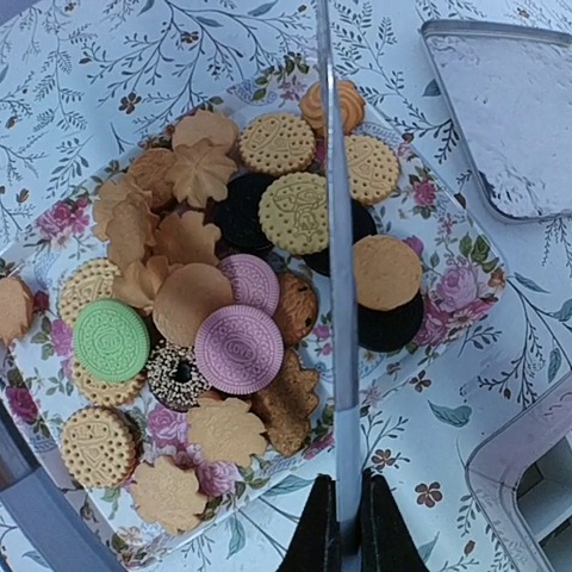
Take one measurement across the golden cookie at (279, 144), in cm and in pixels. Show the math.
Physical span ≈ 4.7 cm
Endpoints: (238, 144), (315, 144)
Span in the image = 315 − 238 = 77 px
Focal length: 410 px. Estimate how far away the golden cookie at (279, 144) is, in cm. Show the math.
Depth = focal length × physical span / span in the image = 410 × 4.7 / 77 = 25.0 cm
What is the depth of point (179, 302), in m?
0.187
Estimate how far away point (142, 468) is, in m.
0.181
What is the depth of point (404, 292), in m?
0.213
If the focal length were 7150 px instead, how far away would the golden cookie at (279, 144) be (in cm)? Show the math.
Depth = focal length × physical span / span in the image = 7150 × 4.7 / 77 = 436.4 cm
